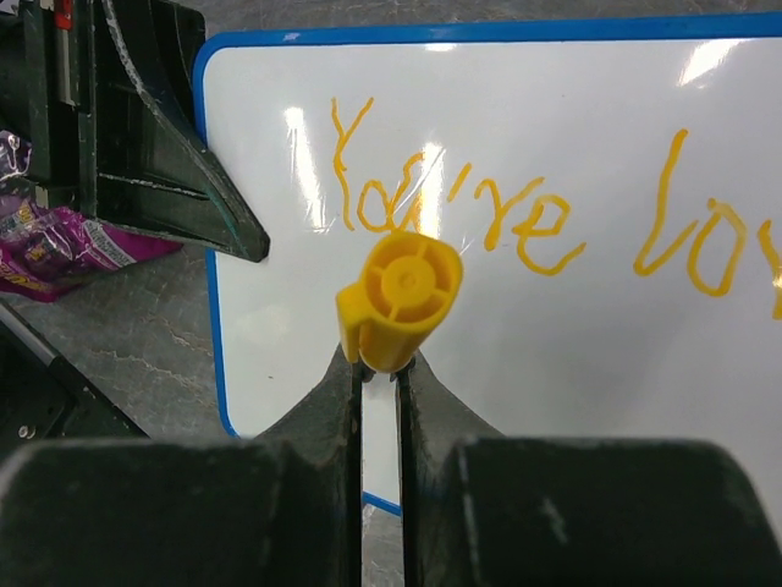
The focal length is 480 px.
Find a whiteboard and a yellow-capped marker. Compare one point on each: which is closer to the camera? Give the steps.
Whiteboard: pixel (623, 147), depth: about 14.5 cm
Yellow-capped marker: pixel (406, 290), depth: about 7.2 cm
Compare the depths: 7.2 < 14.5
Closer: yellow-capped marker
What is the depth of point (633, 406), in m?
0.166
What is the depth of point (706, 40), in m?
0.128
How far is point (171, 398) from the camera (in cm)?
32.7
